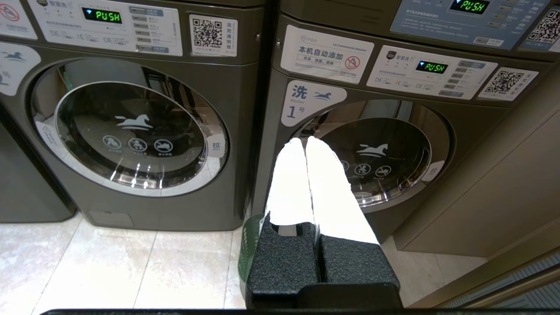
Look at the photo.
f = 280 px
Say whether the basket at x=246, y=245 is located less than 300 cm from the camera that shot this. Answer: yep
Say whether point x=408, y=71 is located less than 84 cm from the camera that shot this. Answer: yep
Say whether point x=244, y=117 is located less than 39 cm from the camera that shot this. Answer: nope
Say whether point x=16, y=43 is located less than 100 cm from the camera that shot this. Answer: yep
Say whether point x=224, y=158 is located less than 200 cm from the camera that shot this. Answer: yep
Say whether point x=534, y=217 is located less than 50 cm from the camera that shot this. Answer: nope
